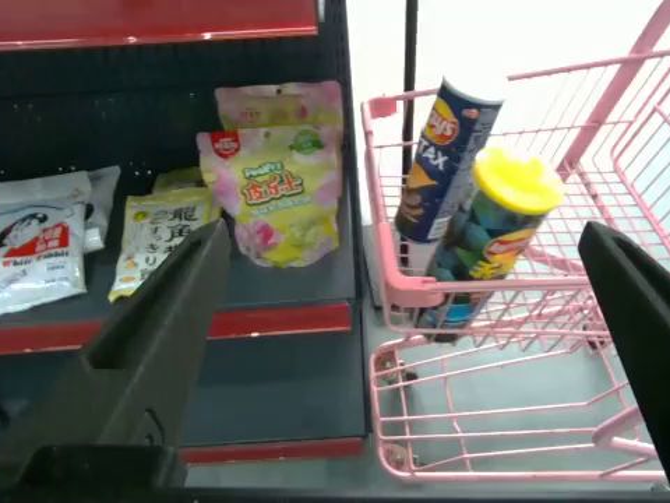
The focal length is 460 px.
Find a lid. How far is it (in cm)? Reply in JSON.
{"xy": [522, 183], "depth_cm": 31.8}
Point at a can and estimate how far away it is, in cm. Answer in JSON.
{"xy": [462, 116], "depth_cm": 42.4}
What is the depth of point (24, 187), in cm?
69.5
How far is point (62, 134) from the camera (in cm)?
72.5
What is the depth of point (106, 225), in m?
0.710
